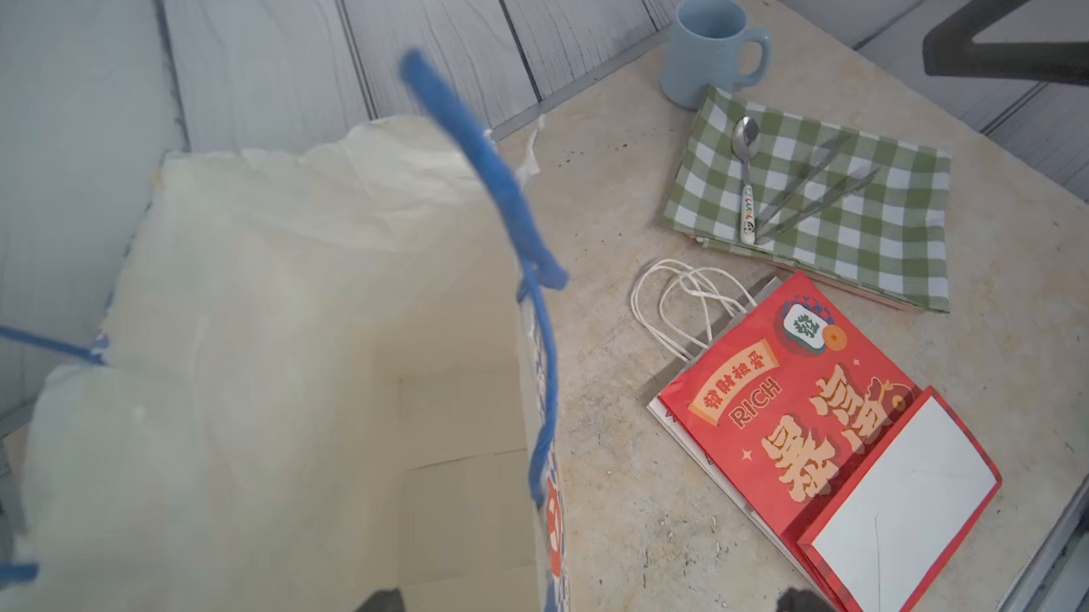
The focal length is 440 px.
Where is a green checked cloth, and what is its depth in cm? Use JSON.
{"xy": [872, 242], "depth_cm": 50.4}
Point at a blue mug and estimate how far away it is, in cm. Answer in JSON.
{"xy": [710, 33], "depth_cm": 55.7}
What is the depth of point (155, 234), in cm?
18.7
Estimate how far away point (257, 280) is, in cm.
22.8
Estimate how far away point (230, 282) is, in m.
0.217
